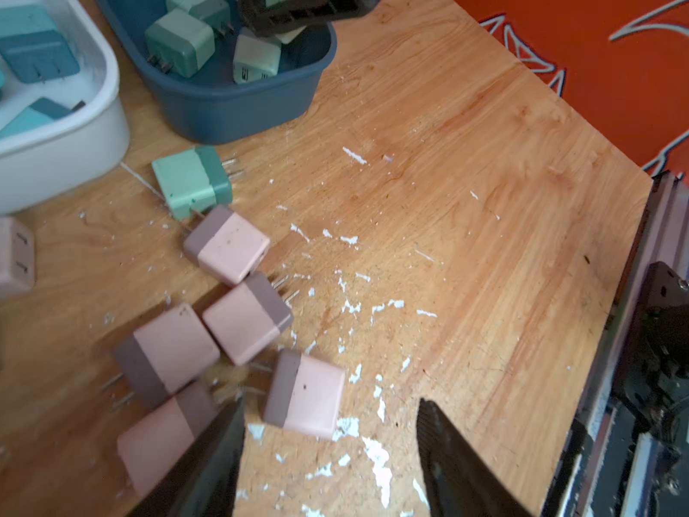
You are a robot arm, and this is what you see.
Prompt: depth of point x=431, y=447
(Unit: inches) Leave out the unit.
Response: 3.1

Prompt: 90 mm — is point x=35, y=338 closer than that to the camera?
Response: no

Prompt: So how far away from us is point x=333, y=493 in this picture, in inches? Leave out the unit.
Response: 7.4

